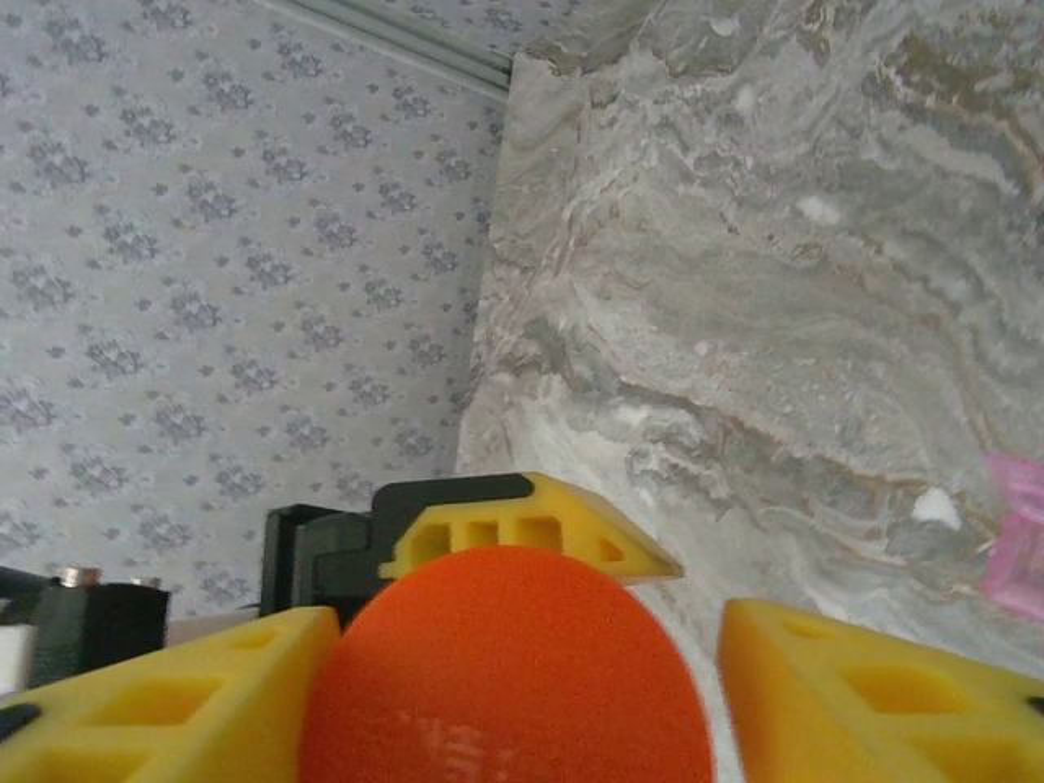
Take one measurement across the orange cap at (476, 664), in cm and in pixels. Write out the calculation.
Actual size: about 4.3 cm
Edge pixels: (325, 664), (684, 664)
Size in pixels = 684 - 325 = 359 px
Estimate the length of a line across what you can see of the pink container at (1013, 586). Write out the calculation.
Actual size: about 6.4 cm
Edge pixels: (1013, 459), (1013, 610)
Size in pixels = 610 - 459 = 151 px
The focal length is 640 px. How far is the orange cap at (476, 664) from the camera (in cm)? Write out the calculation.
Depth = focal length * actual size / size in pixels = 640 * 4.3 / 359 = 7.7 cm
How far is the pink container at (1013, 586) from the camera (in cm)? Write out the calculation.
Depth = focal length * actual size / size in pixels = 640 * 6.4 / 151 = 27.1 cm
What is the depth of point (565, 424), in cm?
57.0
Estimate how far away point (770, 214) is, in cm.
40.3
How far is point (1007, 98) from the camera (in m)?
0.29
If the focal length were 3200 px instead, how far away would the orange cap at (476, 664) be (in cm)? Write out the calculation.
Depth = focal length * actual size / size in pixels = 3200 * 4.3 / 359 = 38.3 cm
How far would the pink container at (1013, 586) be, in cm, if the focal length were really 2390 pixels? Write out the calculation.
Depth = focal length * actual size / size in pixels = 2390 * 6.4 / 151 = 101.3 cm
